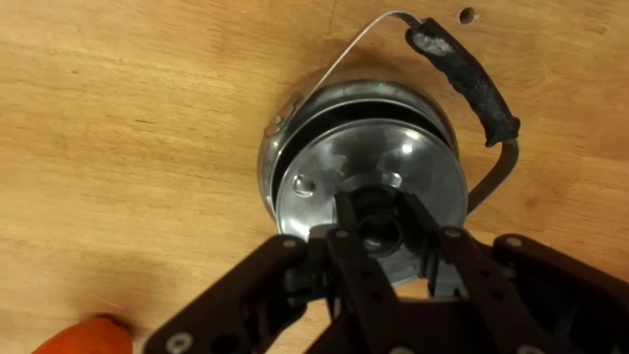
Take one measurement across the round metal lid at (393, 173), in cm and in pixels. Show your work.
Real size ≈ 8.6 cm
Endpoints: (280, 183), (461, 168)
Size in pixels = √((461 - 280)² + (183 - 168)²) = 182 px
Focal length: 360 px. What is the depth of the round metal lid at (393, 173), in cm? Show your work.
Distance = focal length · real size / size in pixels = 360 · 8.6 / 182 = 17.0 cm
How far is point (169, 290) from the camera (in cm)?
29.8
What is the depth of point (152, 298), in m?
0.30
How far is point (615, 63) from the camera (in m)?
0.23
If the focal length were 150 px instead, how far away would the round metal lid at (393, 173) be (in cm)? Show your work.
Distance = focal length · real size / size in pixels = 150 · 8.6 / 182 = 7.1 cm
